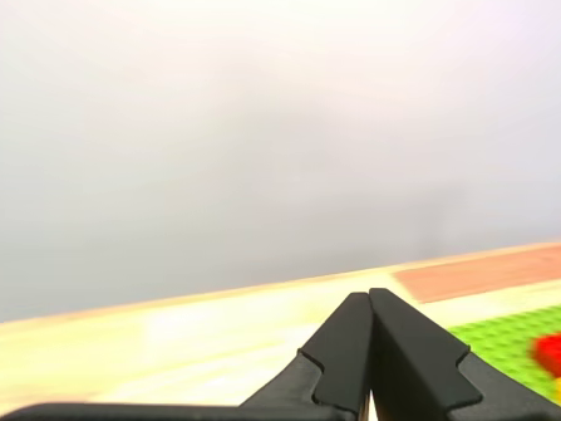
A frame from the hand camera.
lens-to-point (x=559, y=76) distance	1161 mm
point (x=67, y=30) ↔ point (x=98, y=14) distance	61 mm
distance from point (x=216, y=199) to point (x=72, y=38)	389 mm
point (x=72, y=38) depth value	896 mm
